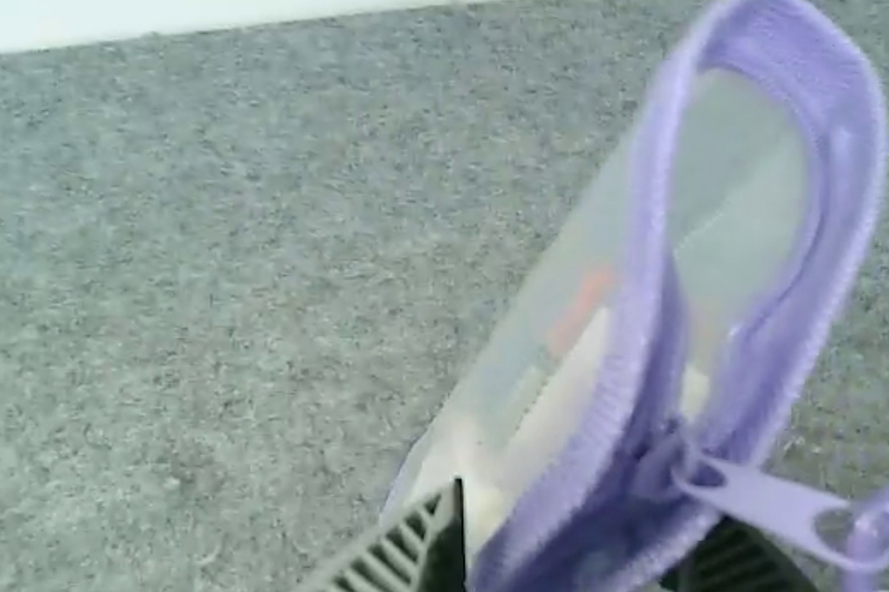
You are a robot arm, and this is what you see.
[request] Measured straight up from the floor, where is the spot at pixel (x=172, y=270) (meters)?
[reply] It's 0.000 meters up.
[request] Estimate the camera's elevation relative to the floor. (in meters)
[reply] It's 0.300 meters up.
